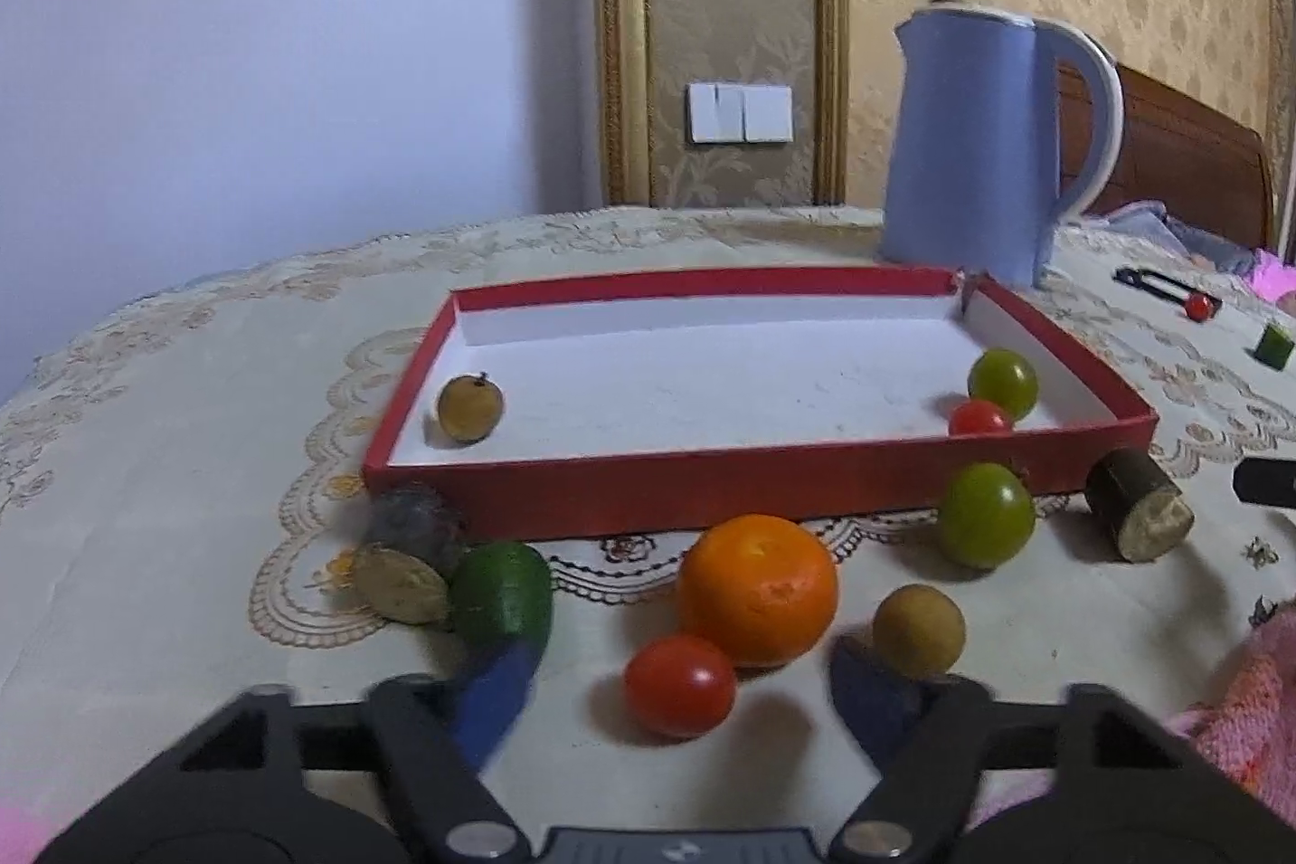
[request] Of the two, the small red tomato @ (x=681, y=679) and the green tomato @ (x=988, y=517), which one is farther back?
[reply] green tomato
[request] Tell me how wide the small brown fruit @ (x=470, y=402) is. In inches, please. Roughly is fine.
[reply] 1
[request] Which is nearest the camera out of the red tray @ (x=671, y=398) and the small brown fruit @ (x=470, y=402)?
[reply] small brown fruit
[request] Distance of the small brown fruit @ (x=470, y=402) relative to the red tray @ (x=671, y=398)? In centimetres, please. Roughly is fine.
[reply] 9
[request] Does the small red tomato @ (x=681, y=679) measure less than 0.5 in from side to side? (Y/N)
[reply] N
